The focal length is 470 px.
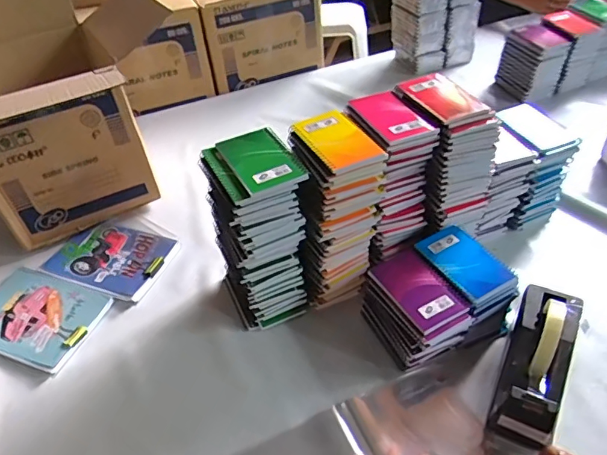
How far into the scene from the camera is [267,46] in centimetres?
138.0

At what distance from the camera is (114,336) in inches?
30.25

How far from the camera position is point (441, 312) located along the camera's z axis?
651 millimetres

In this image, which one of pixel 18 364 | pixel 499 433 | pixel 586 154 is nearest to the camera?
pixel 499 433

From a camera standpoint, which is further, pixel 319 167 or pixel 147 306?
pixel 147 306

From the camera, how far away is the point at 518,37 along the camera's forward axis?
1238mm

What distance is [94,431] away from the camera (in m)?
0.661

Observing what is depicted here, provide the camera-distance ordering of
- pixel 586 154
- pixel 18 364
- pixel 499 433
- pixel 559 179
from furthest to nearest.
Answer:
1. pixel 586 154
2. pixel 559 179
3. pixel 18 364
4. pixel 499 433

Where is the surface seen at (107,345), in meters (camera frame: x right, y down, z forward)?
(-0.316, 0.190, 0.756)

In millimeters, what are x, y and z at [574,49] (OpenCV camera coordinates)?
(694, -456, 1204)

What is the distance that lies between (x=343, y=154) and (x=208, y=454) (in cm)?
44.3

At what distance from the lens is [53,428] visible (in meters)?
0.664

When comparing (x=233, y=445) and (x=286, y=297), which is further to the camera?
(x=286, y=297)

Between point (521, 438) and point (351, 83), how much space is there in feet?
3.644

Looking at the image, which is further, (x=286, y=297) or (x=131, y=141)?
(x=131, y=141)

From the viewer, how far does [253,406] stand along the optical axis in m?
0.672

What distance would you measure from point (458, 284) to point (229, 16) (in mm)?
983

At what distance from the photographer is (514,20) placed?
165.1 centimetres

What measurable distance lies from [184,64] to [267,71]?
9.46 inches

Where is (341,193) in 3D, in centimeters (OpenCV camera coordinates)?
(5.1, -4.6, 63.9)

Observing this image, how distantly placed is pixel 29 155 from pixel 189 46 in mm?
597

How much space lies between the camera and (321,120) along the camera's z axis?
705 millimetres

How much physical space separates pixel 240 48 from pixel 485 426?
113.4 cm
